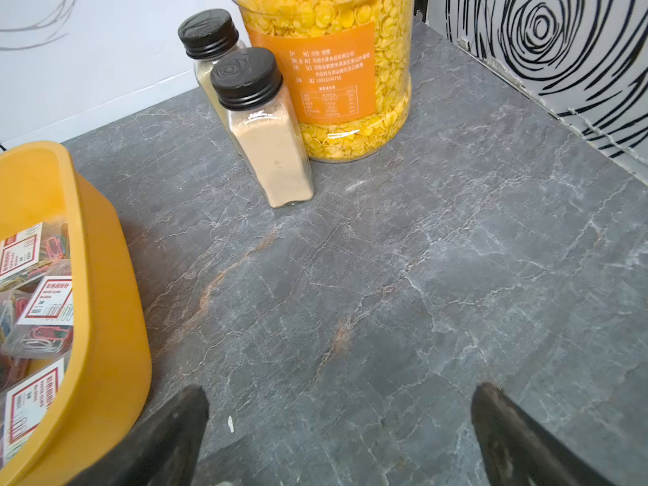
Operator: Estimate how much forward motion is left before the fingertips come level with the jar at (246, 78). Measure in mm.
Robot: 120 mm.
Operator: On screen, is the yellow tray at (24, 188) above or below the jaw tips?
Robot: Above.
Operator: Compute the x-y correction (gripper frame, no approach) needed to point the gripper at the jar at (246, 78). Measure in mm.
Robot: Left 56 mm, up 97 mm.
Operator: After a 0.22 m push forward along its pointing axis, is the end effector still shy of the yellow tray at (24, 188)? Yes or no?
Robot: No.
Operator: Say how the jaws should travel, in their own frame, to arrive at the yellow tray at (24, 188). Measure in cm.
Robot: Left 27.3 cm, up 2.2 cm, forward 16.4 cm.
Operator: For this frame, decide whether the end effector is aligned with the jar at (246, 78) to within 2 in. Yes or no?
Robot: No.
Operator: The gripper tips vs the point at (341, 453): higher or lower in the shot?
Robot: Higher.
